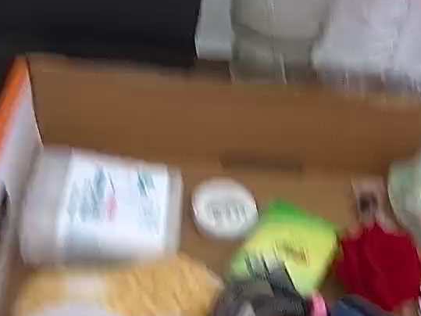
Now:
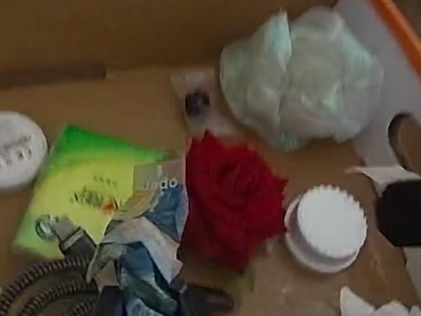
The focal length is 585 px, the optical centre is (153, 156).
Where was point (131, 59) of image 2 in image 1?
[323, 164]
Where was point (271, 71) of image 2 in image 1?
out of view
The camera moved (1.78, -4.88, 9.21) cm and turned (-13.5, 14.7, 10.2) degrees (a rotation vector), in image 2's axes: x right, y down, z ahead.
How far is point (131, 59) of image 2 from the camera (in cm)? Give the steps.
Match in image 1: (323, 164)
Lens distortion: too large to triangulate
Estimated depth ≈ 30.4 cm
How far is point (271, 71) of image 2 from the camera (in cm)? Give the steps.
Match in image 1: out of view, so can't triangulate
Estimated depth ≈ 26.9 cm
